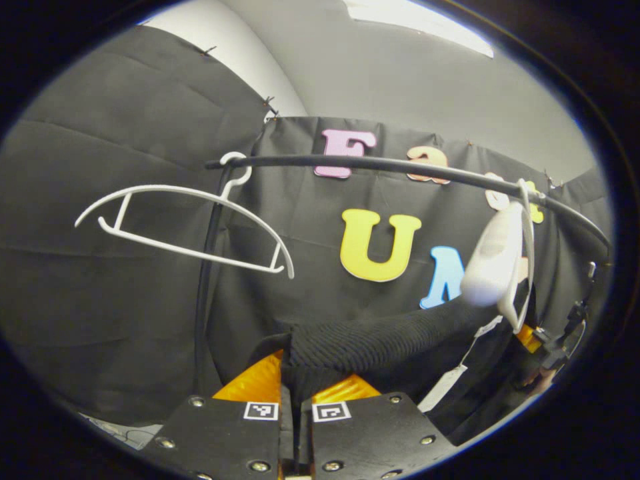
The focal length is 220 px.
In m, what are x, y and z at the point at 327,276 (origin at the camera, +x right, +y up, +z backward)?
(0.030, -0.158, -0.797)

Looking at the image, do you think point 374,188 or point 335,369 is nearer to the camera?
point 335,369

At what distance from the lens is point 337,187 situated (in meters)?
0.885

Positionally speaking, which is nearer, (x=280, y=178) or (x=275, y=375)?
(x=275, y=375)

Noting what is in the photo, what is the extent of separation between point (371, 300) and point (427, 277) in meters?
0.237

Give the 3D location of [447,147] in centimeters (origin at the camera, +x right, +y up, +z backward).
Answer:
(63.8, 50.6, -81.5)

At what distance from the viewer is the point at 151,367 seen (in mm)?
488

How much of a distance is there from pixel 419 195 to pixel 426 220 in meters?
0.127

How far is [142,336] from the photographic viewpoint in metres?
0.481

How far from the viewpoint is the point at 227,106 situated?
0.747 m

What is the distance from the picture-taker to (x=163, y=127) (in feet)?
1.568

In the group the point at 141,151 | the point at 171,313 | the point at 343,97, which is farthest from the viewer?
the point at 343,97

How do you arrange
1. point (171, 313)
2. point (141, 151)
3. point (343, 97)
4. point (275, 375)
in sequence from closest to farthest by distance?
point (275, 375) → point (141, 151) → point (171, 313) → point (343, 97)

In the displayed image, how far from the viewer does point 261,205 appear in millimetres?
879

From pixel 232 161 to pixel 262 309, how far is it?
723mm

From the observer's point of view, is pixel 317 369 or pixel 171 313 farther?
pixel 171 313

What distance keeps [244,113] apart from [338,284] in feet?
3.414

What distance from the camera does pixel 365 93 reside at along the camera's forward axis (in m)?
1.702

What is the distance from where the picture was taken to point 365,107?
1.903 metres

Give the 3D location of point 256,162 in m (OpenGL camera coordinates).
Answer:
(-0.088, 0.128, -0.277)

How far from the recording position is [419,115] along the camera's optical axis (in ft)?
5.808

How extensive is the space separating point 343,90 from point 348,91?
49 mm

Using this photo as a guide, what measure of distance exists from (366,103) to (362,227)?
6.444 ft
